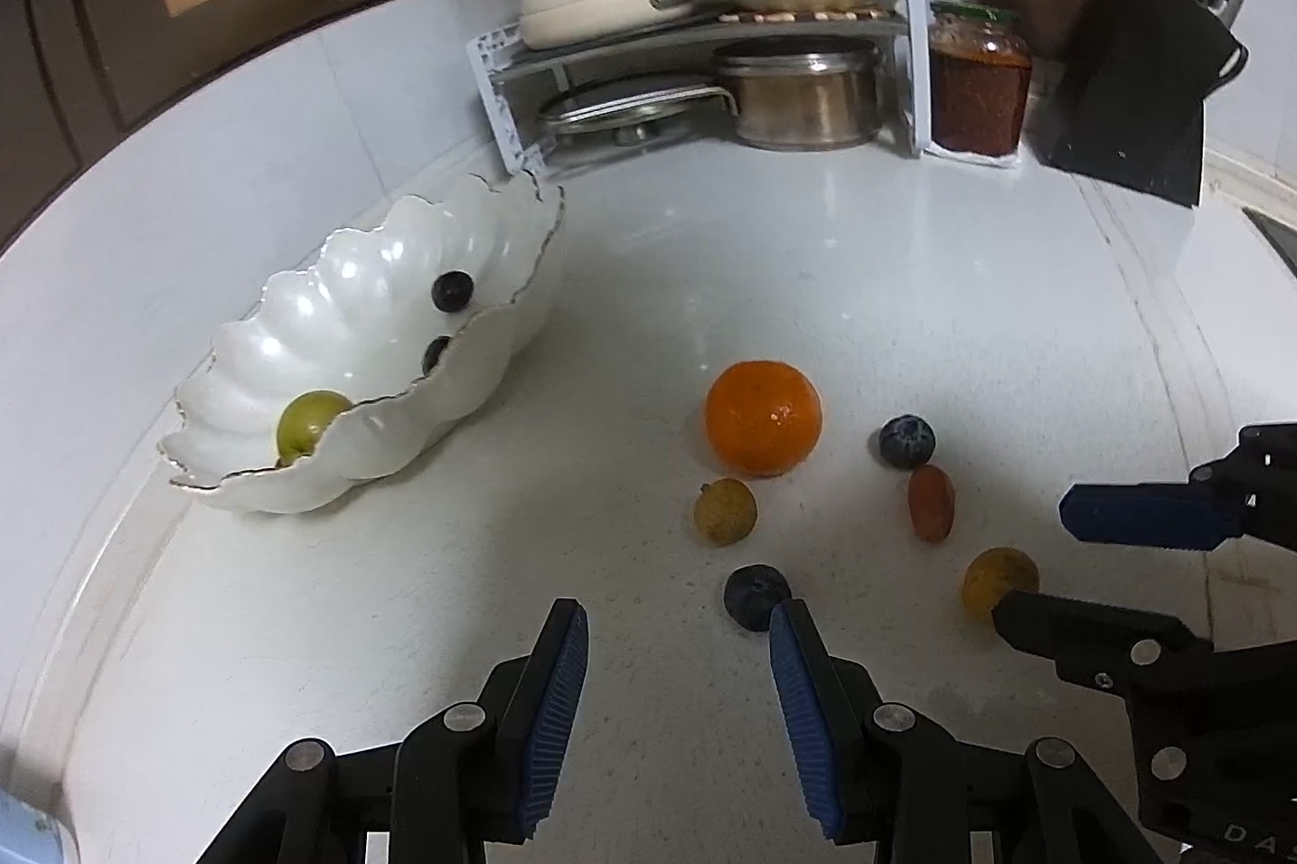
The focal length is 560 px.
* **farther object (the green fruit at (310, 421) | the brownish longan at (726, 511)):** green fruit
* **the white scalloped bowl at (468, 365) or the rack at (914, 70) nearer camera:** white scalloped bowl
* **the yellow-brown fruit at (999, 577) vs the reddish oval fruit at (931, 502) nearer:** yellow-brown fruit
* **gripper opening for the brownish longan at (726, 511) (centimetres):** 2.3
